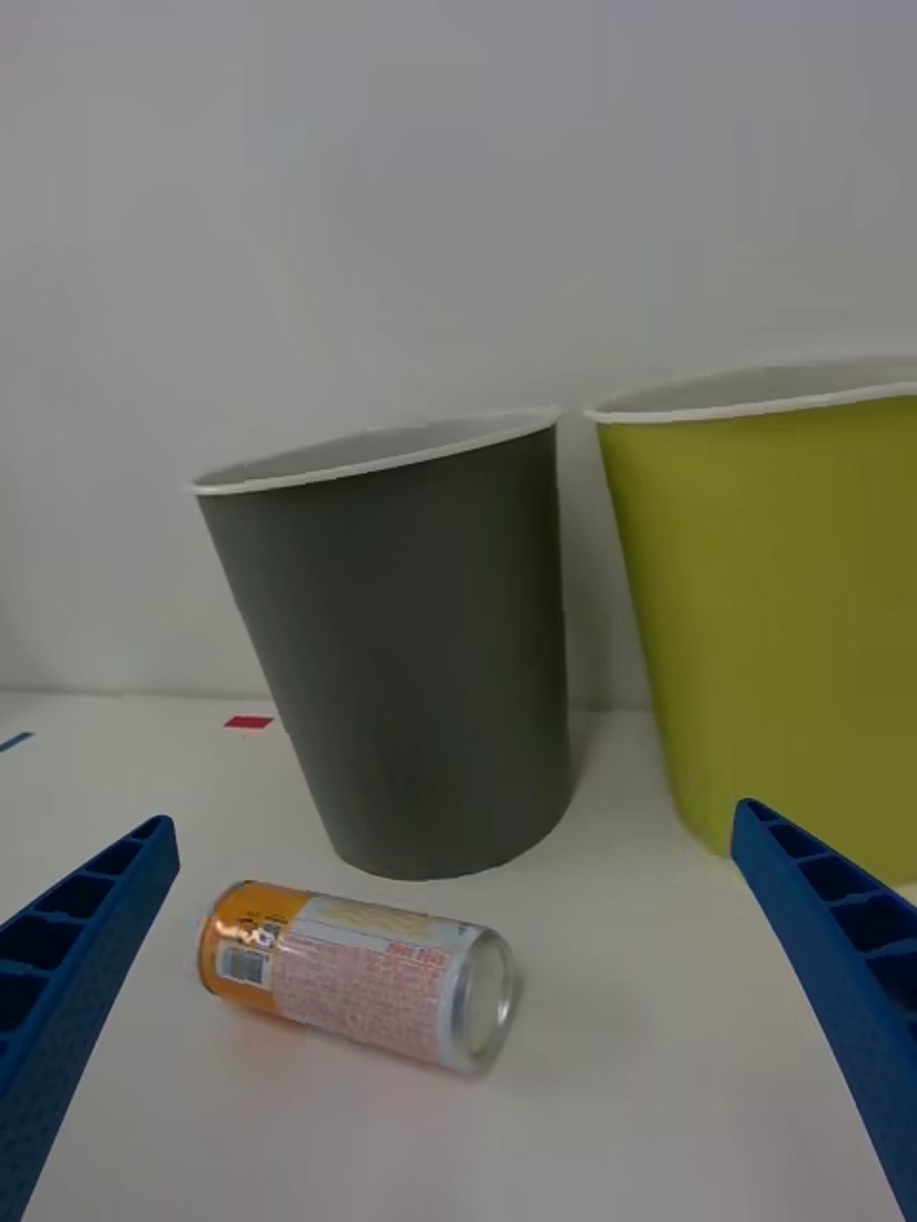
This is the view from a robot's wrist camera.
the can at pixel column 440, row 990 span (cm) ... 14
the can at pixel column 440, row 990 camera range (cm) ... 28
